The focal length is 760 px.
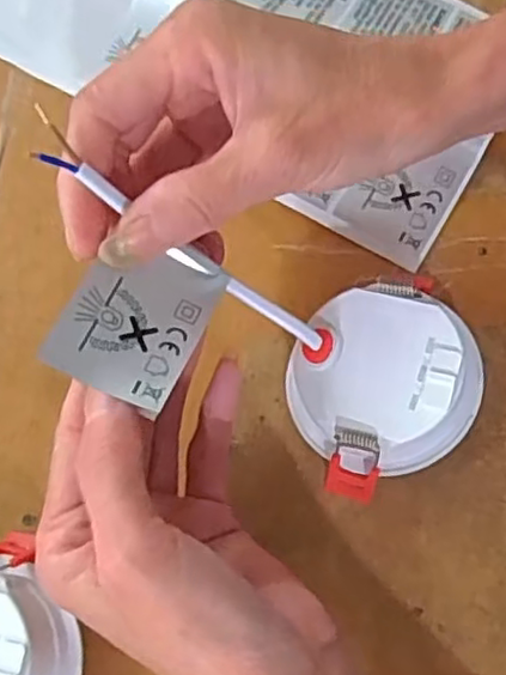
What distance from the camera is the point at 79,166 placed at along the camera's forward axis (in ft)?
0.774

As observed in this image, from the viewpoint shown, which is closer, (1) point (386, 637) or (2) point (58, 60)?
(1) point (386, 637)

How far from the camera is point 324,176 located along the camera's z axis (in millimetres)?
240

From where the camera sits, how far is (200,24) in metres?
0.230

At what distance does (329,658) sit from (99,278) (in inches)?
5.31

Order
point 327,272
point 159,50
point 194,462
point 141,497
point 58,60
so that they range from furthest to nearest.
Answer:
point 58,60, point 327,272, point 194,462, point 159,50, point 141,497

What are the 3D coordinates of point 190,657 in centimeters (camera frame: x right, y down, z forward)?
(-1.6, 8.5, 19.7)

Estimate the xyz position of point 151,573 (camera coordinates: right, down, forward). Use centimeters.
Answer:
(-2.6, 6.2, 19.7)

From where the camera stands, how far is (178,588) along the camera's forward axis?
0.198m

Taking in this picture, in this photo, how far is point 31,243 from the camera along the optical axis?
32.0 centimetres

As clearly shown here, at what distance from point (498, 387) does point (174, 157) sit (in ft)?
0.487

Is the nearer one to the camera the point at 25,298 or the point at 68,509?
the point at 68,509

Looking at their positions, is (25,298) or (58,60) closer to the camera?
(25,298)

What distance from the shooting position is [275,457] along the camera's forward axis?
29.2cm

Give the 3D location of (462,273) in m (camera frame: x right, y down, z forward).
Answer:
(0.085, -0.025, 0.306)

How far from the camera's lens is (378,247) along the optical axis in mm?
312

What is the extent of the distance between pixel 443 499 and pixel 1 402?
0.174 metres

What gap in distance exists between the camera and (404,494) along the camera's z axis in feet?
0.917

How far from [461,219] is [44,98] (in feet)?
0.612

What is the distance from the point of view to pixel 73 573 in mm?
218

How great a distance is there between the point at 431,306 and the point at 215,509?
0.104 meters

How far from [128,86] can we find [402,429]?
139mm

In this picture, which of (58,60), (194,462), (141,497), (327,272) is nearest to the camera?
(141,497)
